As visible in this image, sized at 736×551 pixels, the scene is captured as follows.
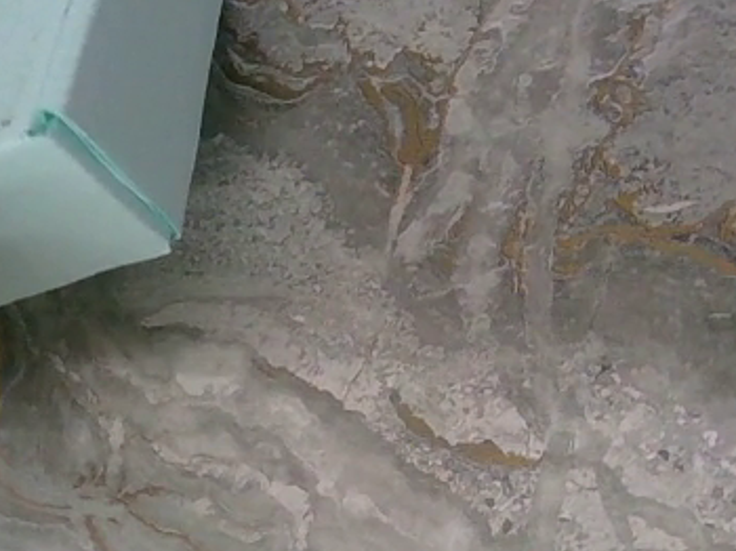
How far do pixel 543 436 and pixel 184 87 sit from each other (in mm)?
116

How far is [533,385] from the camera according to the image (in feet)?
0.621

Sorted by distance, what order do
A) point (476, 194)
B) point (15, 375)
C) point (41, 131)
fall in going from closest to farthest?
point (41, 131) → point (476, 194) → point (15, 375)

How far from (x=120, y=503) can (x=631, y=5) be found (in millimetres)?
187

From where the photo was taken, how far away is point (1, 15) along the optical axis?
0.183 metres

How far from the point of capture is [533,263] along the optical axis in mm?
194

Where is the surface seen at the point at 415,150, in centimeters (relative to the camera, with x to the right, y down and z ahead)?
(1.2, -3.1, 21.1)

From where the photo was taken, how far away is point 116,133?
0.552 ft

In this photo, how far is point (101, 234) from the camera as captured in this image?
0.177 meters

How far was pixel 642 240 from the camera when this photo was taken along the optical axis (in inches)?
7.26

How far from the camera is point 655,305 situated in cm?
18.1

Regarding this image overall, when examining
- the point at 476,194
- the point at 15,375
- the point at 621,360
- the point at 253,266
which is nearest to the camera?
the point at 621,360

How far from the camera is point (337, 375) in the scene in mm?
210

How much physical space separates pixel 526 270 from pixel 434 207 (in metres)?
0.029

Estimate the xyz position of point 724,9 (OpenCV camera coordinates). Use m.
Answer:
(0.078, -0.057, 0.185)

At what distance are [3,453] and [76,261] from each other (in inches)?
4.06

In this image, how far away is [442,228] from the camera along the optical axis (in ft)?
0.671

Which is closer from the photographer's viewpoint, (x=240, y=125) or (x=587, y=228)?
(x=587, y=228)

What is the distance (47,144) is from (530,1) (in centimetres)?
11.7

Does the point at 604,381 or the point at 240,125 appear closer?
the point at 604,381

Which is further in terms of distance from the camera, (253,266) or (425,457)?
(253,266)

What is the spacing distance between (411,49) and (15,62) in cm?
9.5

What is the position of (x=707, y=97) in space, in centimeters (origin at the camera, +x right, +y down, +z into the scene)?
(7.4, -3.8, 18.4)
